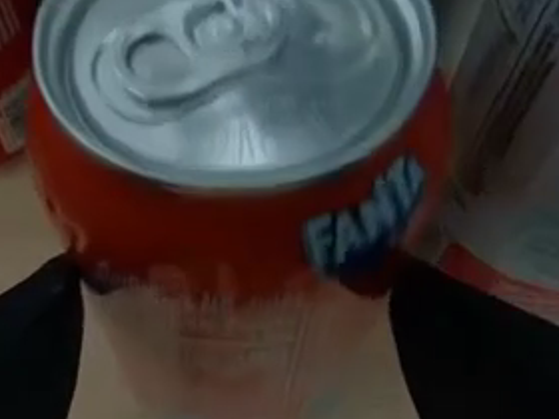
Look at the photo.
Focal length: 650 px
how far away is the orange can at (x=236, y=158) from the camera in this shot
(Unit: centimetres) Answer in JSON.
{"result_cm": 7.9}
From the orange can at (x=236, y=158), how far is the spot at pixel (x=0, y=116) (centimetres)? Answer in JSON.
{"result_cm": 14.3}
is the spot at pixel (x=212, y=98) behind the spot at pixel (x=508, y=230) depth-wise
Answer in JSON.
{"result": false}
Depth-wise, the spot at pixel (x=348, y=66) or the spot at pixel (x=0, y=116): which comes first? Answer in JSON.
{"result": "spot at pixel (x=348, y=66)"}
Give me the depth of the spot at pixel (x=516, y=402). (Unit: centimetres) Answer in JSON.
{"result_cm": 7.9}
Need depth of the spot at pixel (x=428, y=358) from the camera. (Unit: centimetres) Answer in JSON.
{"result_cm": 9.8}
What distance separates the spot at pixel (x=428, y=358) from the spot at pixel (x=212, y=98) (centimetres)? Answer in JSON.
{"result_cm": 4.9}
